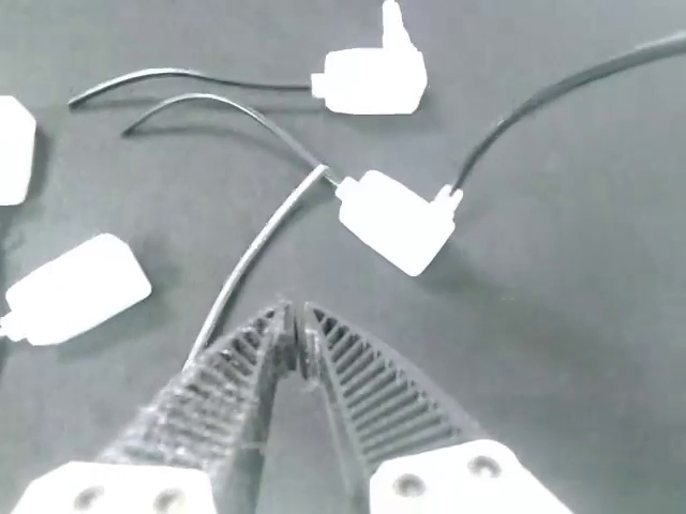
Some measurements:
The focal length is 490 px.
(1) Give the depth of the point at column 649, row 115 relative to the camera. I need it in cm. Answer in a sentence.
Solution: That's 27.0cm.
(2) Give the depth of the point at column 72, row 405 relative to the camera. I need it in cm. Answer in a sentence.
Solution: That's 20.5cm.
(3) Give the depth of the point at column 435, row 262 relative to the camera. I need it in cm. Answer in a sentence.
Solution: That's 23.5cm.
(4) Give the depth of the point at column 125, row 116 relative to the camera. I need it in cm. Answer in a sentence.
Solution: That's 24.8cm.
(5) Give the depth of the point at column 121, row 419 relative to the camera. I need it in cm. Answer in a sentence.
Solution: That's 20.5cm.
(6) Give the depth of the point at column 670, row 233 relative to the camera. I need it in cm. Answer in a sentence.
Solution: That's 24.8cm.
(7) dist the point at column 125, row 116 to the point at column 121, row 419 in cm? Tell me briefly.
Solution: About 14.6cm.
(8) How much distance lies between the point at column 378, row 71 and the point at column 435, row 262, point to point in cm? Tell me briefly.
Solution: About 9.8cm, straight-line.
